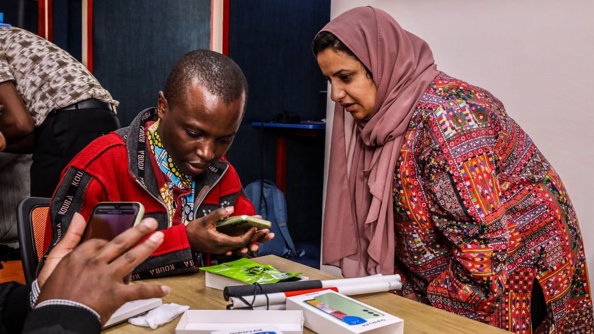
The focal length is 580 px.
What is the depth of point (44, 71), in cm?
167.2
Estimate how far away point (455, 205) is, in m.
1.18
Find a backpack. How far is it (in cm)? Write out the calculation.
Location: (274, 216)
Edge pixels: (259, 180), (284, 256)
Span in the image = sqrt((284 - 259)^2 + (256 - 180)^2) = 80 px
Real span: about 39.9 cm
Distance = focal length * real span / span in the image = 580 * 39.9 / 80 = 289.3 cm
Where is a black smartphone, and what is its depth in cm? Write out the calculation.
Location: (112, 220)
Edge pixels: (80, 239), (143, 206)
Span in the image = sqrt((143 - 80)^2 + (239 - 206)^2) = 71 px
Real span: about 9.4 cm
Distance = focal length * real span / span in the image = 580 * 9.4 / 71 = 76.8 cm
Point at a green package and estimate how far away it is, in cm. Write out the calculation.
Location: (250, 271)
Edge pixels: (201, 266), (299, 274)
Span in the image = sqrt((299 - 201)^2 + (274 - 266)^2) = 98 px
Real span: about 16.8 cm
Distance = focal length * real span / span in the image = 580 * 16.8 / 98 = 99.4 cm
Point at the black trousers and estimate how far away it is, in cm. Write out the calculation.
Location: (65, 143)
Edge pixels: (31, 194), (97, 108)
Span in the image = sqrt((97 - 31)^2 + (194 - 108)^2) = 108 px
Real span: about 30.9 cm
Distance = focal length * real span / span in the image = 580 * 30.9 / 108 = 165.9 cm
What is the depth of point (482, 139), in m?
1.20
